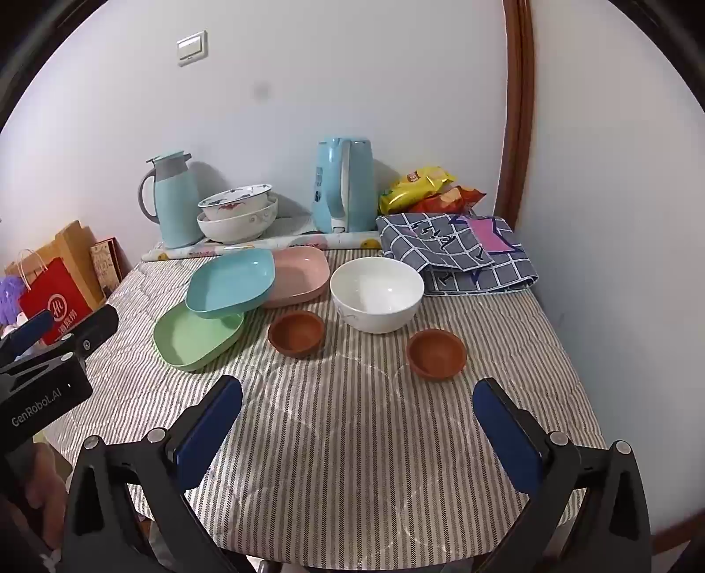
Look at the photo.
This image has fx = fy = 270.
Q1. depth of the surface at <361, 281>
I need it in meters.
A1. 0.397m from the camera.

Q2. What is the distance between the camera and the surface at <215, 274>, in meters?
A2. Looks like 0.405m.

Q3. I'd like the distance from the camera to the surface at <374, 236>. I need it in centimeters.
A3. 51.0cm from the camera.

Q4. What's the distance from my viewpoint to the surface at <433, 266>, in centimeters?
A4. About 38.5cm from the camera.

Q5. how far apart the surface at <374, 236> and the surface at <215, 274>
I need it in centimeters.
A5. I get 29.8cm.

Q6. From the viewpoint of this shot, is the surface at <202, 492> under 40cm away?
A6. yep

